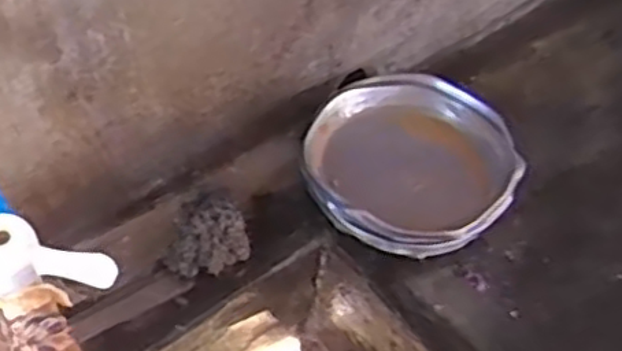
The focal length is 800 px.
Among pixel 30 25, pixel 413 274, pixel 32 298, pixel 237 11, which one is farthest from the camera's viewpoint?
pixel 413 274

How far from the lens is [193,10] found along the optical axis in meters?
0.67

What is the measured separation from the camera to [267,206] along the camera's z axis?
811 millimetres

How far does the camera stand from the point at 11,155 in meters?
0.63

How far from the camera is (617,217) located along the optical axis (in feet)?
2.75

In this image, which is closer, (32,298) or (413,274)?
(32,298)

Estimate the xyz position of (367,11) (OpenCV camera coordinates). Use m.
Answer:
(0.057, -0.167, 0.829)

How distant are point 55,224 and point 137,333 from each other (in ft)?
0.42

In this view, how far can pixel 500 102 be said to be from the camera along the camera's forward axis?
0.93 metres

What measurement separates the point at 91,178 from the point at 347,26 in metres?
0.30

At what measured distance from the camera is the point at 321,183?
77.0cm

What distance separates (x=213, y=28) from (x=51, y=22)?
163 mm

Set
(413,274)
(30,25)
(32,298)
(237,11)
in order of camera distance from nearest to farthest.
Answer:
(32,298)
(30,25)
(237,11)
(413,274)

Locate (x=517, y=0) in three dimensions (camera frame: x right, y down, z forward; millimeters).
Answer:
(248, -212, 1004)

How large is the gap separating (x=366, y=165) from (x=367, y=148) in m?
0.03

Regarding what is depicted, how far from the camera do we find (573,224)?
0.83m

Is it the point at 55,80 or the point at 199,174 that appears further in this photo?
the point at 199,174

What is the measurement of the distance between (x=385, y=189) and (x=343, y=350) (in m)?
0.25

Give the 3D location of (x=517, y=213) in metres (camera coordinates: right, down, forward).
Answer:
(0.205, 0.038, 0.826)

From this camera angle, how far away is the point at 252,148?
855mm

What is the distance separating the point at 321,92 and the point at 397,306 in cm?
25.3

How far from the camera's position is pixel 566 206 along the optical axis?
0.85 meters

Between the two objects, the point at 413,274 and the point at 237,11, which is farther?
the point at 413,274
